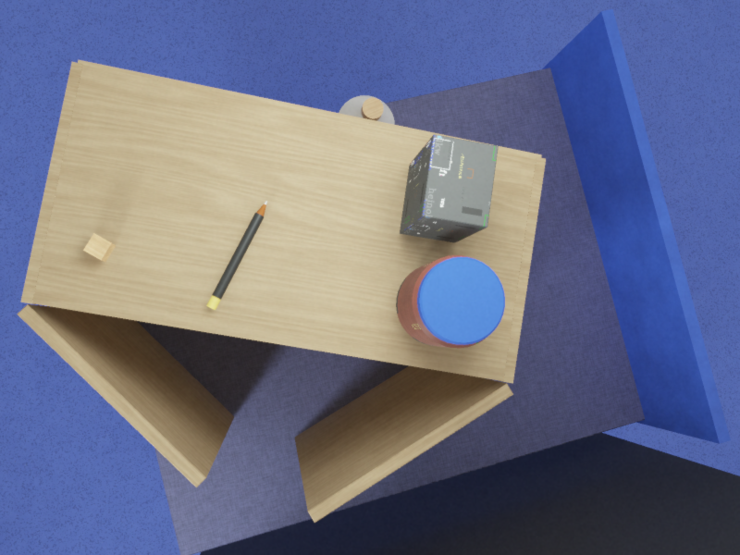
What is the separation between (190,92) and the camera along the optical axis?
29.87 inches

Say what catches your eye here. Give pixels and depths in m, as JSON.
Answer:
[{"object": "block", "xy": [99, 247], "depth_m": 0.716}, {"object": "box", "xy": [449, 190], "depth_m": 0.660}, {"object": "pen", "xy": [237, 258], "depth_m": 0.742}, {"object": "jar", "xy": [450, 302], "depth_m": 0.660}]

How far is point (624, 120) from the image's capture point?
1.162 meters

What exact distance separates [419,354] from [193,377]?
58.9cm

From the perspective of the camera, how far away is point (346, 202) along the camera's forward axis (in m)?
0.772

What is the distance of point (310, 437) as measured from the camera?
116.5cm

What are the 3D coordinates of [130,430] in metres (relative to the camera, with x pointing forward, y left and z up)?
(2.060, 0.689, -0.441)

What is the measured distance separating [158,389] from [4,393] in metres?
1.370

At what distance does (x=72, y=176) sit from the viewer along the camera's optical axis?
737mm

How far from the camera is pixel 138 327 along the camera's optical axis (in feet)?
3.894

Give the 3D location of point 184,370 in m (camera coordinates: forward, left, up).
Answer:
(1.215, 0.315, -0.158)

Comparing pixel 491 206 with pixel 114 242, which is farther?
pixel 491 206

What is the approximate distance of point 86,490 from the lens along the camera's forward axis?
2033mm

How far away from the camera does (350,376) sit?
4.194ft

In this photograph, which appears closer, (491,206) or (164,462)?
(491,206)

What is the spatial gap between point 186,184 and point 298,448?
1.751ft

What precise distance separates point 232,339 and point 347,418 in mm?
264
